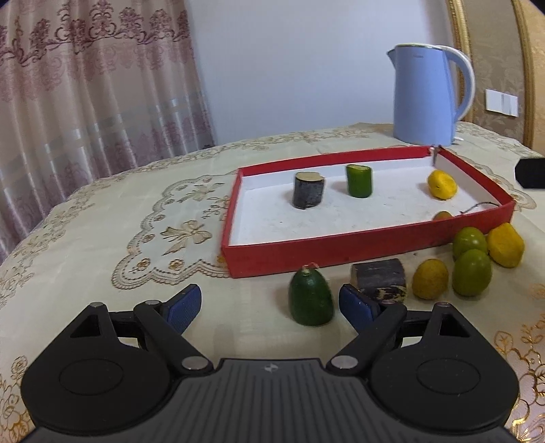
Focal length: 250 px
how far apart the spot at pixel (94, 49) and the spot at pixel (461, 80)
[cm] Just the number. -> 142.0
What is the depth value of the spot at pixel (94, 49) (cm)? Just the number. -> 61.9
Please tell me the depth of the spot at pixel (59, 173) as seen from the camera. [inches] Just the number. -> 26.0
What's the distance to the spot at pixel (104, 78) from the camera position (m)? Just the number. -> 0.694
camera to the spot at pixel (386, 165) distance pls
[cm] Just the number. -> 34.8
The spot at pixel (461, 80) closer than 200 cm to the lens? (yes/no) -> Yes.
